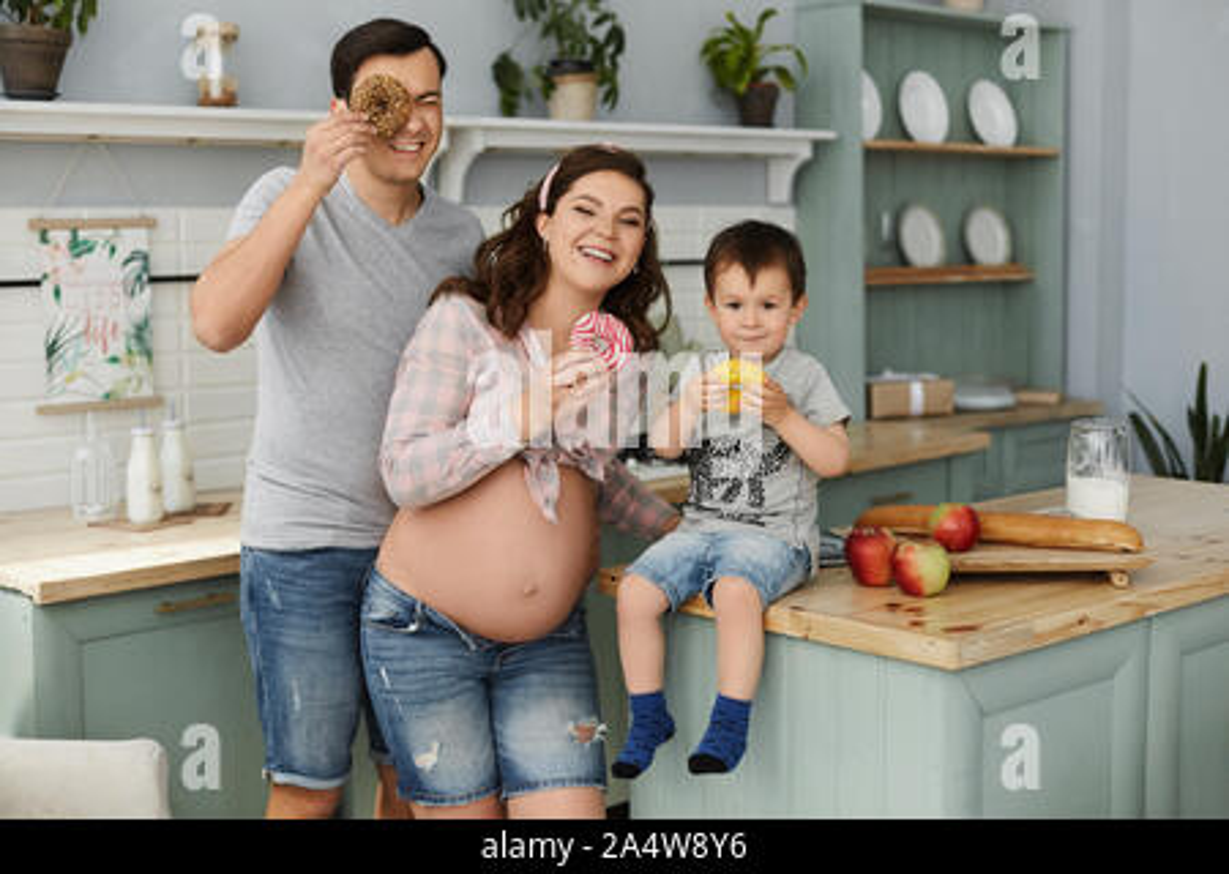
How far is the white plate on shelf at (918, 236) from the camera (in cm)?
523.0
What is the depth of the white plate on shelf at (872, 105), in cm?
491.0
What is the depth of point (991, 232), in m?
5.50
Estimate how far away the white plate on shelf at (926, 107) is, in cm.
513.3
